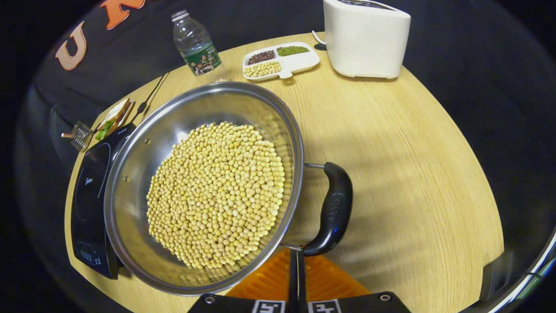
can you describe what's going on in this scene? a big shiny metal pan with a black handle sits on a light wooden table, holding lots of round yellowish beans. behind it are a plastic bottle with a green label, a small white divided dish of different beans and a white appliance. there's a black flat device on the left, and the orange parts of the gripper show at the bottom.
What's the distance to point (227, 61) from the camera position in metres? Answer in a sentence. The camera's distance to point (227, 61) comes out to 0.43 m.
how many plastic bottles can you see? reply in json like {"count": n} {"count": 1}
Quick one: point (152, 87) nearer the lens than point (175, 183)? No
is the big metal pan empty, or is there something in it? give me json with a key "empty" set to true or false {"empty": false}
